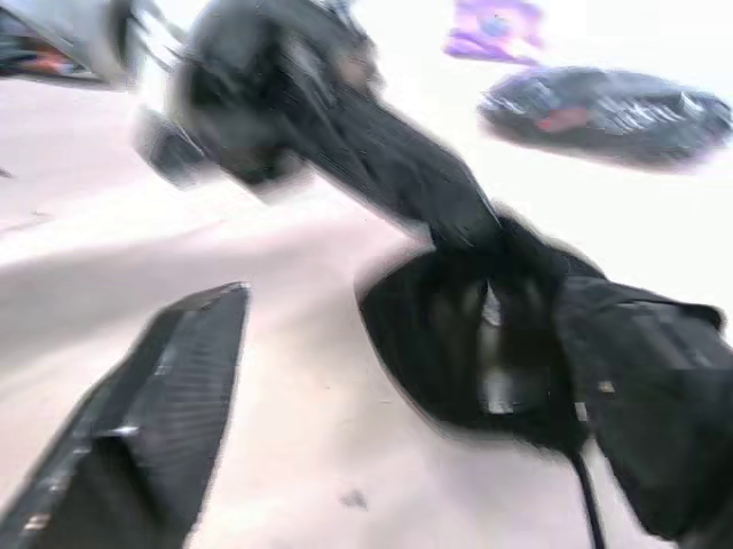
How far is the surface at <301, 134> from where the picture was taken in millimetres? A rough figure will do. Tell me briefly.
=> From where the picture was taken, the surface at <301, 134> is about 135mm away.
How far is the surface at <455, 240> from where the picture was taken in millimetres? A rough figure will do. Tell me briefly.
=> From where the picture was taken, the surface at <455, 240> is about 134mm away.
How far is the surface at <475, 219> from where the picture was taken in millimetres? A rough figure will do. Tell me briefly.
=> From where the picture was taken, the surface at <475, 219> is about 131mm away.
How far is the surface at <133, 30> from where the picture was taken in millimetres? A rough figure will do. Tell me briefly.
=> From where the picture was taken, the surface at <133, 30> is about 151mm away.
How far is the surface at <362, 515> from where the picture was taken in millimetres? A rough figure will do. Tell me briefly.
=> From where the picture was taken, the surface at <362, 515> is about 142mm away.
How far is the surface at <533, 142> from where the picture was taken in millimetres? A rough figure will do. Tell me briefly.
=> From where the picture was taken, the surface at <533, 142> is about 386mm away.
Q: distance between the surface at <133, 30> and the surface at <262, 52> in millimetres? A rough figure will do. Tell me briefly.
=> Measured point to point, the surface at <133, 30> and the surface at <262, 52> are 55mm apart.
